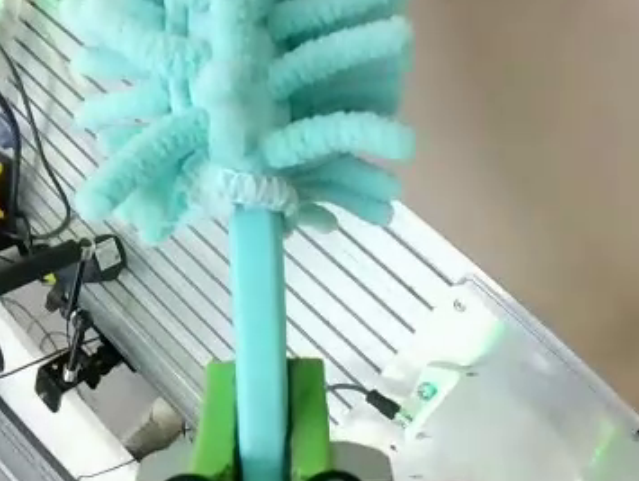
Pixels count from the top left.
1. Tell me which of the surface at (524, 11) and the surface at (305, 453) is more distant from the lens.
the surface at (524, 11)
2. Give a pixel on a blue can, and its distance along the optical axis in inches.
not found
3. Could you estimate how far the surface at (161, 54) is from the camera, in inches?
4.2 inches
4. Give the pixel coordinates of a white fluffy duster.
white fluffy duster not visible
